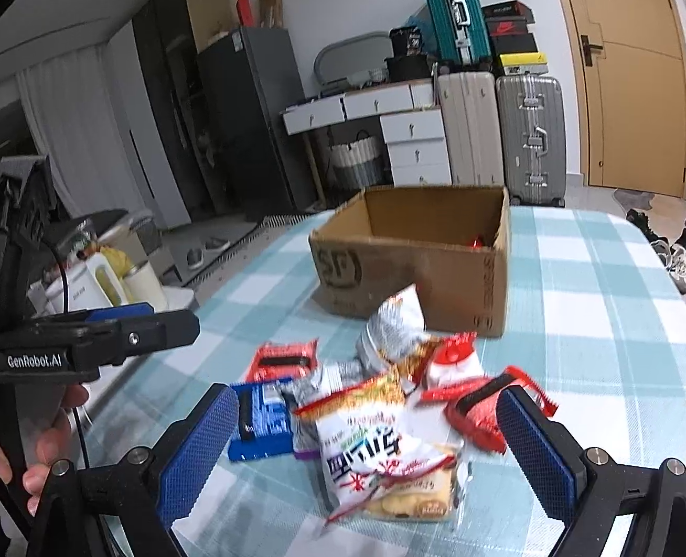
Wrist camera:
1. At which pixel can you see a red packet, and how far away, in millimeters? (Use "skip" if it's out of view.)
478,403, 226 mm
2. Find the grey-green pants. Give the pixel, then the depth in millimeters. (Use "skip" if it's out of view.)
skip
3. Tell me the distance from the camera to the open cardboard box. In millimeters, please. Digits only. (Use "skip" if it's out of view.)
324
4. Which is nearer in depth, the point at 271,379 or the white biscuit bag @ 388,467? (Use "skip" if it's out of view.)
white biscuit bag @ 388,467
